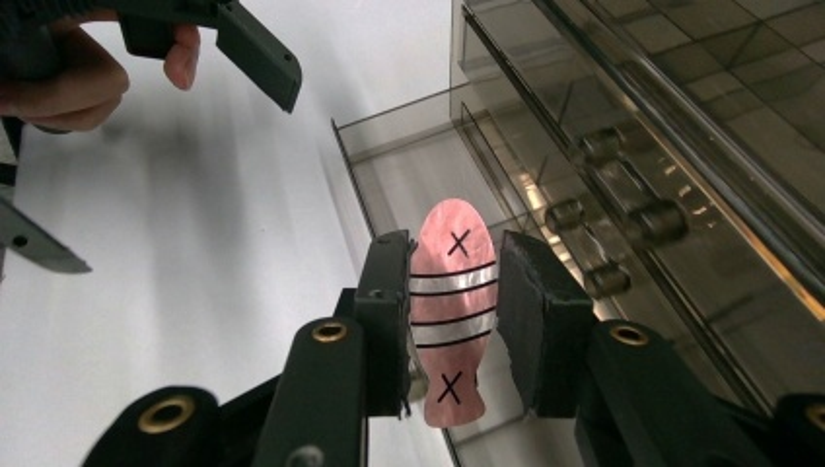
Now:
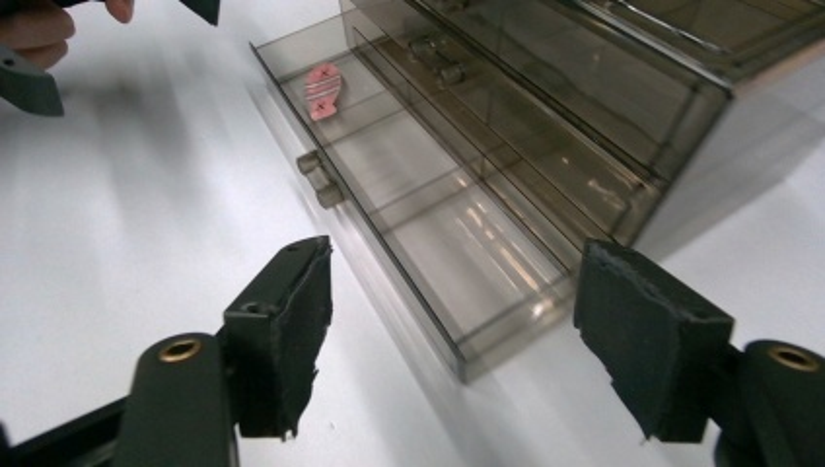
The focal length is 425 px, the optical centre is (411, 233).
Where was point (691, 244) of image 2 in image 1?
out of view
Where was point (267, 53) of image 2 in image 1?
[349, 133]
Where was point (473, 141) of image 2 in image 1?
hidden
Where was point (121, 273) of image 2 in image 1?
hidden
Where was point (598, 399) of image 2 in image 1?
out of view
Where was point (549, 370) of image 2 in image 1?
out of view
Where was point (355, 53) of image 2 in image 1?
[457, 129]
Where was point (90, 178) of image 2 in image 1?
[131, 263]
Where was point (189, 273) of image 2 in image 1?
hidden
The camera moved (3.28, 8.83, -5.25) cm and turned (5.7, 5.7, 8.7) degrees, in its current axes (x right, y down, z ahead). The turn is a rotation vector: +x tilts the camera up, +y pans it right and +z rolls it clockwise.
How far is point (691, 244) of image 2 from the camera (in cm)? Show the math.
In image 1: out of view, so can't triangulate
Depth by eye ≈ 19.0 cm
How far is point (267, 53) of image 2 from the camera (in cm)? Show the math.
In image 1: (349, 133)
Lens distortion: small
With the camera's turn undone = (349, 133) rotated by (-5.7, -5.7, -8.7) degrees = (295, 189)
Disparity in y = 189 - 53 = 136 px
Pixels from centre = 189 - 233 = -44 px
Depth = (focal length * move down - pixels from centre * move ahead) / disparity = (425 * 8.83 - (-44) * (-5.25)) / 136 = (3752.75 - 231) / 136 = 3521.75 / 136 = 25.9 cm
